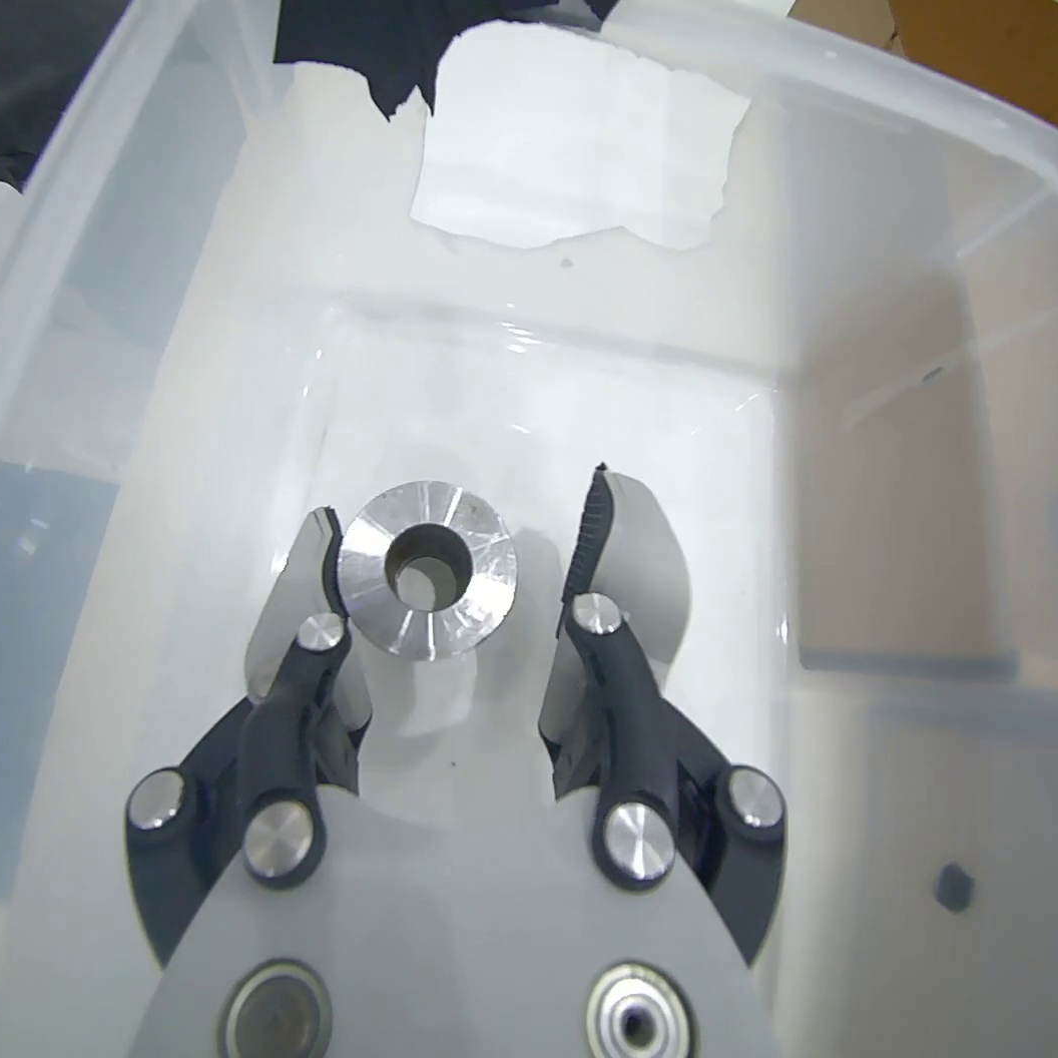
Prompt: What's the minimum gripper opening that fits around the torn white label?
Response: 4.7 centimetres

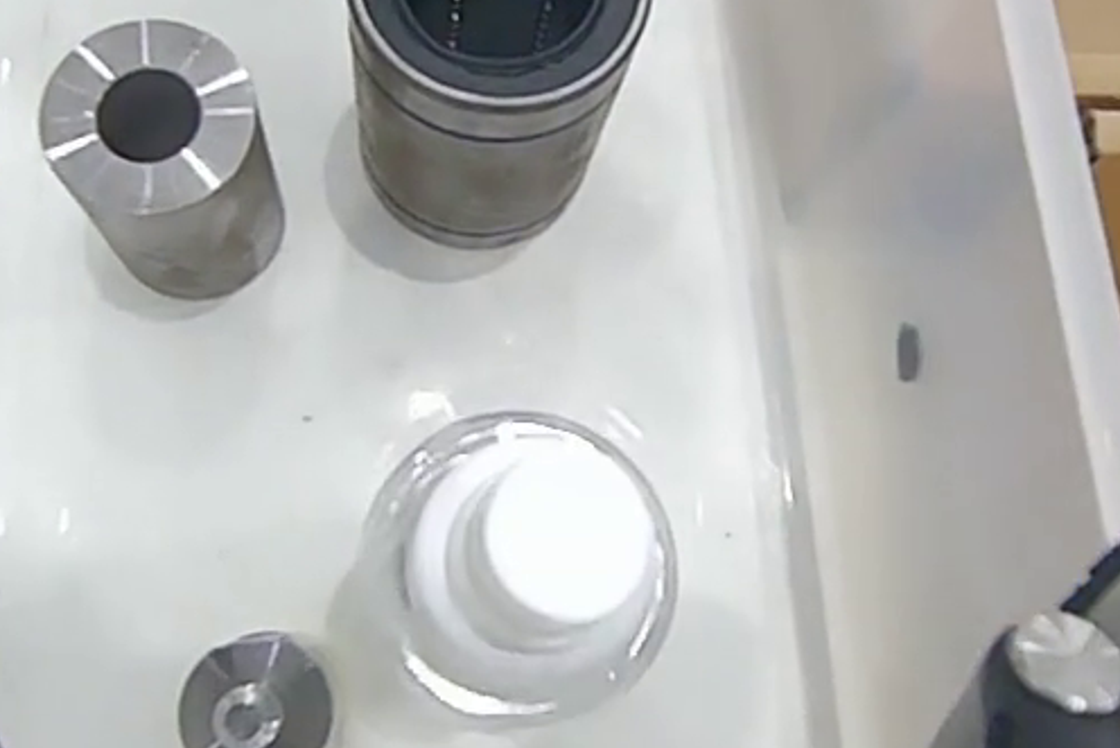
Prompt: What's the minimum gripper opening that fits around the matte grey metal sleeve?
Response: 3.6 centimetres

